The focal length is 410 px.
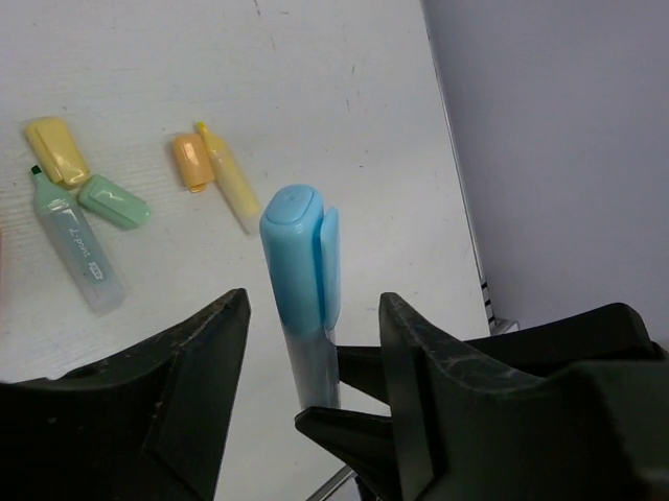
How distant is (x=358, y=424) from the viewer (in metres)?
0.149

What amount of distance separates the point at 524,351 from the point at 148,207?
0.261 metres

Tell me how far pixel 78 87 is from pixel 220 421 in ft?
0.903

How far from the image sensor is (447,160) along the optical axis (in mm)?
577

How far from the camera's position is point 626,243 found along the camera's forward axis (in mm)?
525

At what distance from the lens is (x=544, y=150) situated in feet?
1.825

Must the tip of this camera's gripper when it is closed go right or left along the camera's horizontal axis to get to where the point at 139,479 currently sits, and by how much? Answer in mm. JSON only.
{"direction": "left", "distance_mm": 28}

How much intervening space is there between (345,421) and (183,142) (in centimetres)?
25.2

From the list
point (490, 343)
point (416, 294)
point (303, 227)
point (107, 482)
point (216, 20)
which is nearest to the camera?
point (107, 482)

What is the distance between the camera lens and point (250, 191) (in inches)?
14.08

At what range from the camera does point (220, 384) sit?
0.390 ft

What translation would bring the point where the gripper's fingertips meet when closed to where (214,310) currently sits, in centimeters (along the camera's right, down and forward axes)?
(-2.8, 0.0, -2.9)

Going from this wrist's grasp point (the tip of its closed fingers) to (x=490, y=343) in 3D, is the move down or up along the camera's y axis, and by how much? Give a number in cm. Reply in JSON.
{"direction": "down", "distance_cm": 2.0}

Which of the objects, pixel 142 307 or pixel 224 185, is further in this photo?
pixel 224 185

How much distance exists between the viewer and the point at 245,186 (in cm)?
35.3

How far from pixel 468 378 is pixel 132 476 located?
0.201ft

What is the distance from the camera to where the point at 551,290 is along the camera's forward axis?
0.614 m

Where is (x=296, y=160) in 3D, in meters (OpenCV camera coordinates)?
(-0.030, -0.093, 0.406)

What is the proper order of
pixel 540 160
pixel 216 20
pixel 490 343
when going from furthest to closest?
pixel 540 160, pixel 216 20, pixel 490 343

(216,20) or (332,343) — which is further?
(216,20)

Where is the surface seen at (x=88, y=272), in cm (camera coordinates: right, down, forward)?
(-16.1, 1.2, 27.6)

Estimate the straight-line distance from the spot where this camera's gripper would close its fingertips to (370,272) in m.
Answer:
0.324

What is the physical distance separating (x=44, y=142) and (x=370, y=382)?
25.0 centimetres

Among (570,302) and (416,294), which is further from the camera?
(570,302)

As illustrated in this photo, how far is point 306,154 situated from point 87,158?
198 mm

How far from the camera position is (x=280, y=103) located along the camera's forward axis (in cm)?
39.5

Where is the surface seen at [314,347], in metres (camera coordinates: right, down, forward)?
(-0.004, 0.030, 0.133)
